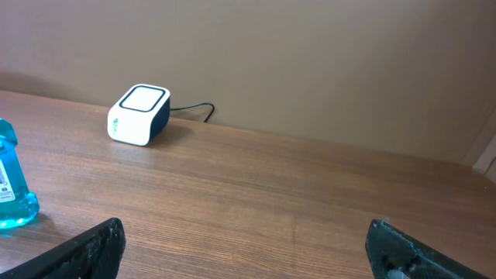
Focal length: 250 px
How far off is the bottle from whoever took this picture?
About 28.5 centimetres
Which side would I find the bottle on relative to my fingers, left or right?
Left
